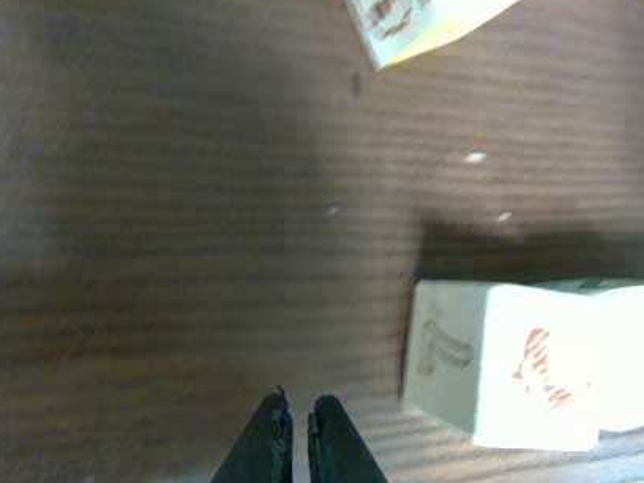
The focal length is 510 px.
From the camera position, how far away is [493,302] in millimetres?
102

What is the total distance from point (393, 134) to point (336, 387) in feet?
0.21

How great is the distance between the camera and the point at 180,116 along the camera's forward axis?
0.11m

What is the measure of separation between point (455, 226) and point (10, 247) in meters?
0.10

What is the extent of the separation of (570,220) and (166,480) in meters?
0.13

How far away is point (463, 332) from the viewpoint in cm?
10.7

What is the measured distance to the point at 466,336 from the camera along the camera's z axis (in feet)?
0.35

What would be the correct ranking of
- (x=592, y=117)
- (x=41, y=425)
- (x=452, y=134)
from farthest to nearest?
(x=592, y=117)
(x=452, y=134)
(x=41, y=425)

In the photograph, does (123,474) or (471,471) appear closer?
(123,474)

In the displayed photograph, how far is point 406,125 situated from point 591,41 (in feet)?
0.25

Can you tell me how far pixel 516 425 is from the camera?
9.9 cm

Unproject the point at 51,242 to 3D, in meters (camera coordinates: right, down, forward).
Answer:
(-0.052, 0.000, 0.096)

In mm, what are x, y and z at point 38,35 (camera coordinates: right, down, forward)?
(-56, -40, 98)

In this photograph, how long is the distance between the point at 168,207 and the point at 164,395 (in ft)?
0.13

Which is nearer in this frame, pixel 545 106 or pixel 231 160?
pixel 231 160

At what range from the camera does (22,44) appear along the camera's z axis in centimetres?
9.6

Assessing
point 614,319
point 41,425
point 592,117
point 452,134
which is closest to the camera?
point 41,425

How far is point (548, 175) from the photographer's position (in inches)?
5.90

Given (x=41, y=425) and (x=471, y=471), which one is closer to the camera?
(x=41, y=425)

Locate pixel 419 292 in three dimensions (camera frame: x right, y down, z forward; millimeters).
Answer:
(23, 12, 126)

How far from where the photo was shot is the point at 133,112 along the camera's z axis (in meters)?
0.10

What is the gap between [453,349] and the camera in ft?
0.36

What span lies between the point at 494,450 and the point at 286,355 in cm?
6.5
